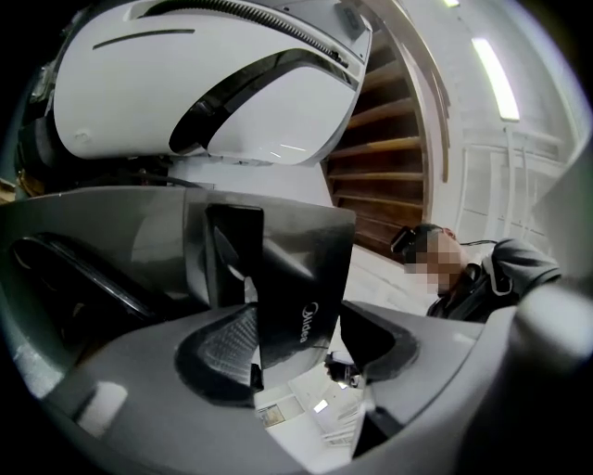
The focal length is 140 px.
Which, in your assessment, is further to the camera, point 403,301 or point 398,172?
point 403,301

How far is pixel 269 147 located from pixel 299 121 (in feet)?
0.35

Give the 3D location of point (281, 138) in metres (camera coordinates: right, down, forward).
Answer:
(-0.043, -0.253, 0.315)

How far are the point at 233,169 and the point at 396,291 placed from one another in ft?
7.36

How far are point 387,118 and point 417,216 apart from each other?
35.63 inches

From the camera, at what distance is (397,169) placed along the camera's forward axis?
95.0 centimetres

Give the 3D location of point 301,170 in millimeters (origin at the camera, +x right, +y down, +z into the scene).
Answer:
(42, -810, 1599)

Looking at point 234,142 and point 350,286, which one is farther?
point 350,286

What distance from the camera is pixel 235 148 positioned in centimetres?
30.8

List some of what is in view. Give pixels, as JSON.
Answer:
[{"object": "large white appliance", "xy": [214, 84]}]

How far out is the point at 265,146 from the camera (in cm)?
32.4

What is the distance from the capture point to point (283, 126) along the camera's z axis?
288 mm

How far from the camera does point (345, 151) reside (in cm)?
129.8

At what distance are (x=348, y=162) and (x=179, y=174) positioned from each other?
1.78 m

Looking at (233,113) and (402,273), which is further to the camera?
(402,273)

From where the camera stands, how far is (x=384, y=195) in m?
1.22

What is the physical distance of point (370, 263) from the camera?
5.528 feet

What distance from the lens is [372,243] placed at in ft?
6.05
